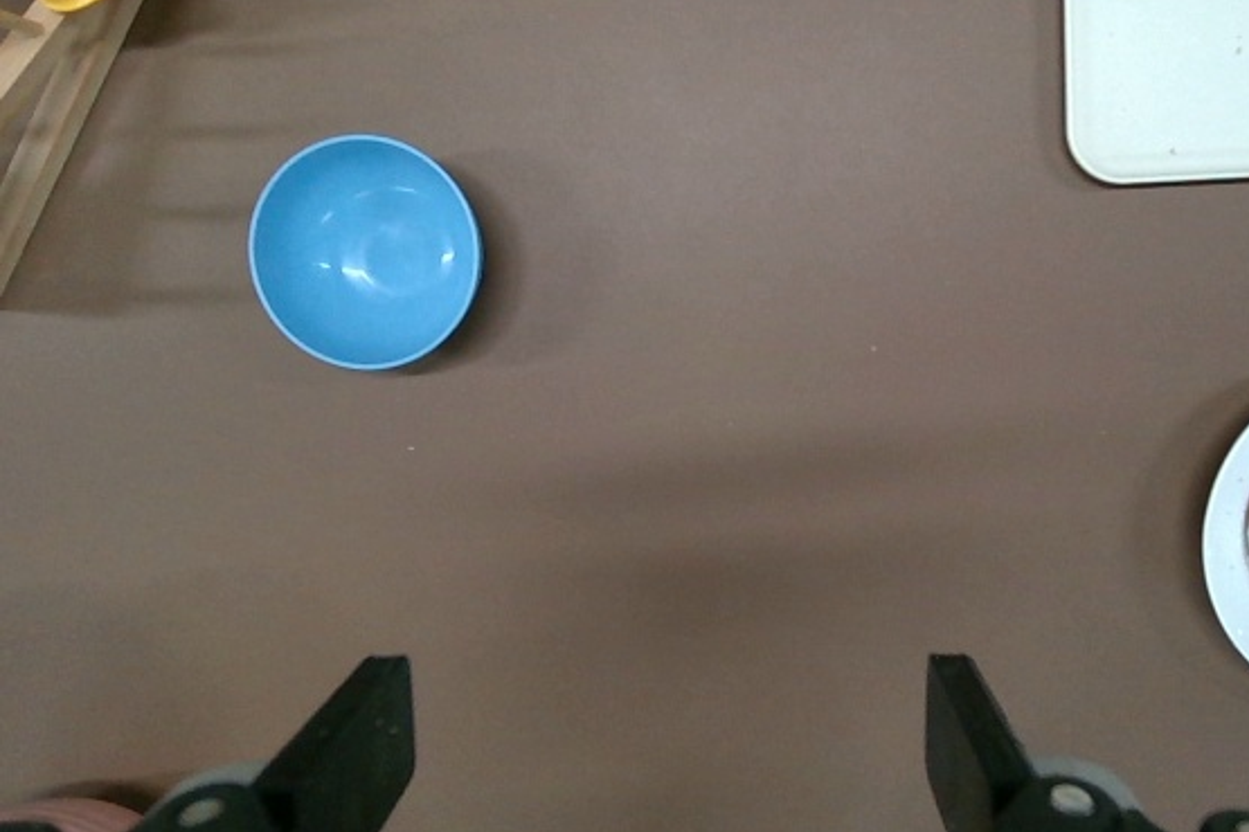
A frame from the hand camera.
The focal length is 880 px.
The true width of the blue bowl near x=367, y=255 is 132 mm.
